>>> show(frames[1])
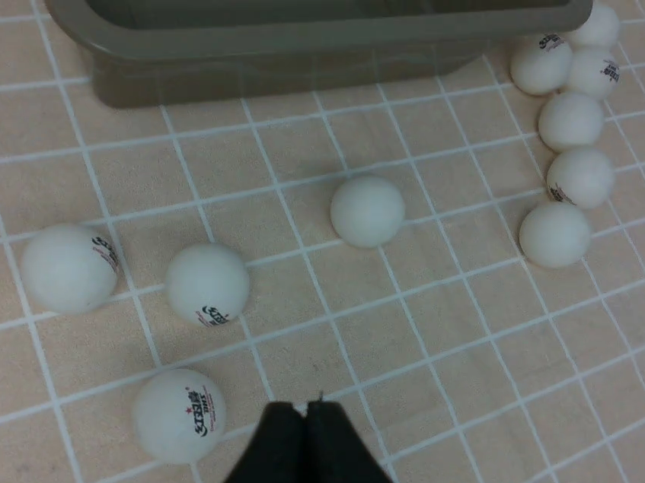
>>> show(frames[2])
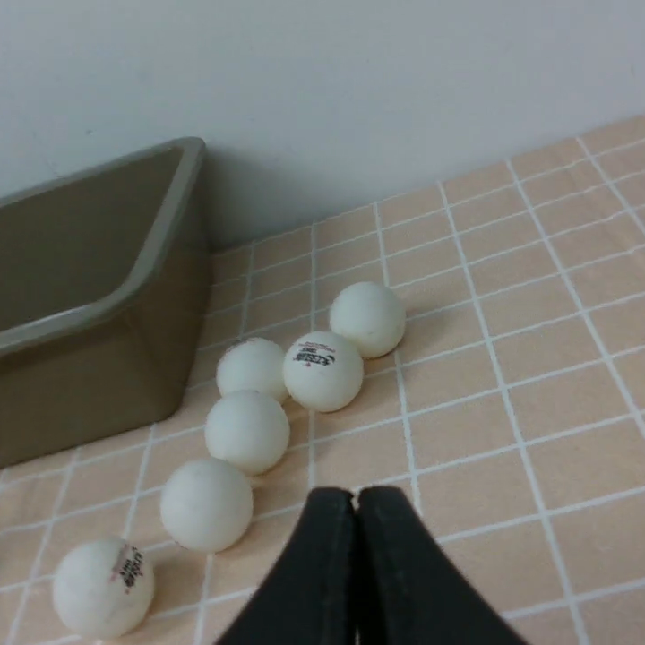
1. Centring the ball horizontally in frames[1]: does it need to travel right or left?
right
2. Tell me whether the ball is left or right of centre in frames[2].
left
